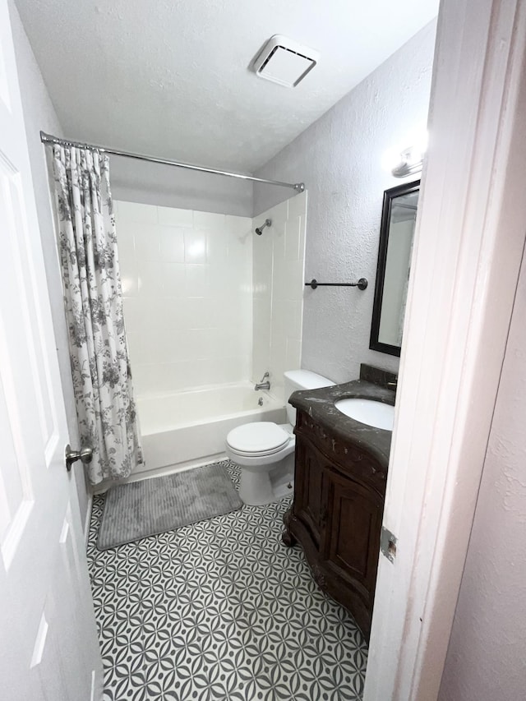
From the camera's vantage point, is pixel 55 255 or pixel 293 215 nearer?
pixel 55 255

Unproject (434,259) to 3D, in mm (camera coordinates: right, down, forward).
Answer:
(268, -143, 455)

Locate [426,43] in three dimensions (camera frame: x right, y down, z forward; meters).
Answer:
(0.67, -1.26, 1.20)

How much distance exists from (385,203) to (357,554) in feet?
5.14

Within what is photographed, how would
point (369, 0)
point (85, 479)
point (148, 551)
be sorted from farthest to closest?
point (85, 479) > point (148, 551) > point (369, 0)

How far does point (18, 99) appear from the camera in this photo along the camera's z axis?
666 mm

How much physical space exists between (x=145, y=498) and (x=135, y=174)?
8.20 feet

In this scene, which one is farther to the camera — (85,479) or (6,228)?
(85,479)

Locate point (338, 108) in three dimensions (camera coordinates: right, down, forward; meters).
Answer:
(0.43, -1.39, 1.67)

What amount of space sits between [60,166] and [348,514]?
2.18 meters

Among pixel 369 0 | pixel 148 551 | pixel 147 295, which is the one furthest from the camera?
pixel 147 295

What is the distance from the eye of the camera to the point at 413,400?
51 cm

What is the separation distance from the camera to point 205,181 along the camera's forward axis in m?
2.63

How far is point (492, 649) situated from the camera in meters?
0.52

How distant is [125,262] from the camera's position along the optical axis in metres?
2.49

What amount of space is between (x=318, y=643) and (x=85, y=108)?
2993 mm

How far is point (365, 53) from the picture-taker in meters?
1.32

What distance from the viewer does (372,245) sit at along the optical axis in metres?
1.54

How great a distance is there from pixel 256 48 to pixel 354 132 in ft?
2.04

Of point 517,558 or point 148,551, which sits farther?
point 148,551

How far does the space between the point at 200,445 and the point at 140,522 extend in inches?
25.6

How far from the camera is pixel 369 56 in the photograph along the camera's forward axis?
52.6 inches

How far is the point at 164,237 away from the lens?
8.45 feet
